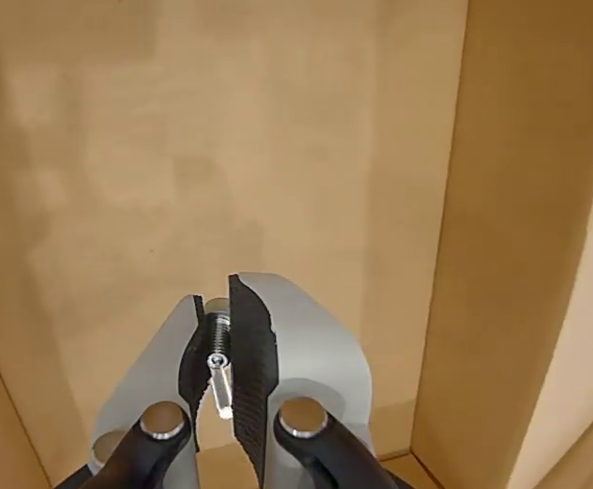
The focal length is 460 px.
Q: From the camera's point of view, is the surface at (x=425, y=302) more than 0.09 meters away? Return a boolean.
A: true
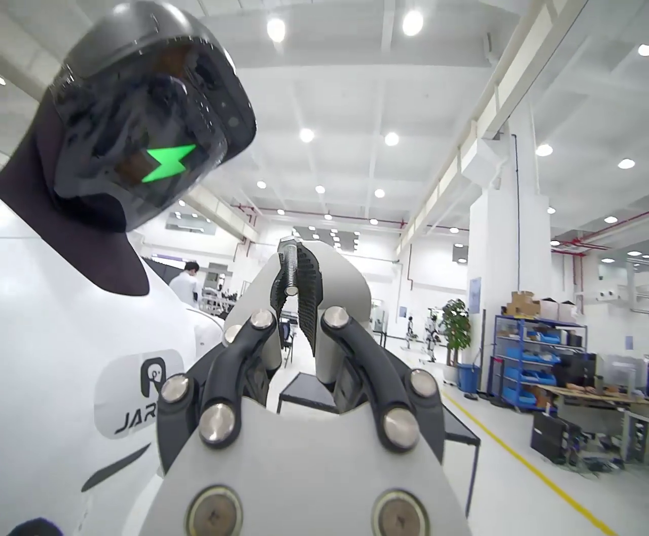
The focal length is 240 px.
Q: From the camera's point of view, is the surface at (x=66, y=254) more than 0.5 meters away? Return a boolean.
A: false
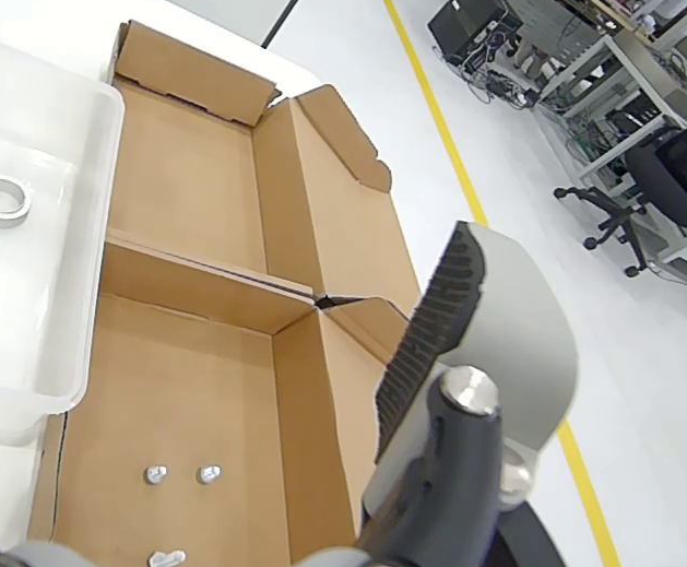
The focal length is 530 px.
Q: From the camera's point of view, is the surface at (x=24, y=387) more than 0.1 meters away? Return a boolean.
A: true
